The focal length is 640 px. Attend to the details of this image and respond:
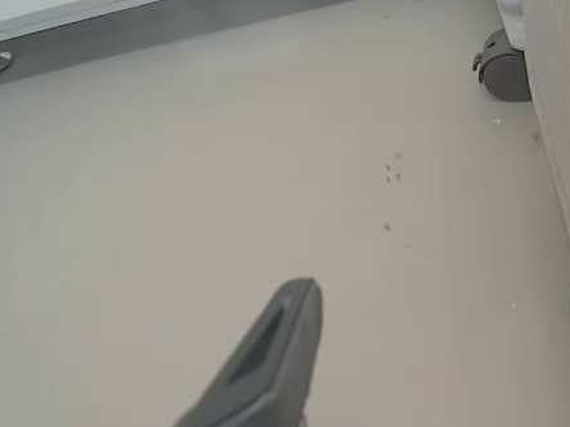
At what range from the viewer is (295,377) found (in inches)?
3.65

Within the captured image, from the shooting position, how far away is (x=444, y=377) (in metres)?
0.402

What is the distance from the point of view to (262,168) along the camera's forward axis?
1.912 feet

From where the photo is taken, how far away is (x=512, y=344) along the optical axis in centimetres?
39.6

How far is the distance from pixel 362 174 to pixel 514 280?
6.53 inches

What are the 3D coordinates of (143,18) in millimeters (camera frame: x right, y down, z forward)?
(-160, -227, 806)

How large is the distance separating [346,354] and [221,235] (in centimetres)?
16.5

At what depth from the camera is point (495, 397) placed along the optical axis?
0.380 metres

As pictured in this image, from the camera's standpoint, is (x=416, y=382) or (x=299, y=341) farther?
(x=416, y=382)

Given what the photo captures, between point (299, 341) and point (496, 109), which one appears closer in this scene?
point (299, 341)

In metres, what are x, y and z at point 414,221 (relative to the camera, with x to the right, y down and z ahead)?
(0.100, 0.006, 0.486)

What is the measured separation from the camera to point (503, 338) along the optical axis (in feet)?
1.317

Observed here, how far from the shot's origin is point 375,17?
0.659 m

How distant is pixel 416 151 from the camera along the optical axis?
20.85 inches

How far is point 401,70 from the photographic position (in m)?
0.598

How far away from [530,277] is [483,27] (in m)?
0.281

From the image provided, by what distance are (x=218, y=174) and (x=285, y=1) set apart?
247mm

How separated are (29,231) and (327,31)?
0.344 m

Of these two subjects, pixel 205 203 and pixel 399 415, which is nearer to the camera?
pixel 399 415

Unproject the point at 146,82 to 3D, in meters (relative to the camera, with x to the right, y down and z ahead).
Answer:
(-0.142, -0.137, 0.726)

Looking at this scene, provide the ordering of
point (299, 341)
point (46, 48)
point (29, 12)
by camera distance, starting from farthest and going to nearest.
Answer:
point (46, 48) → point (29, 12) → point (299, 341)

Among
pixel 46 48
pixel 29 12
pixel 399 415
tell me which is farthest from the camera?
pixel 46 48

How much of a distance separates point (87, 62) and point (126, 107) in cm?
11.7
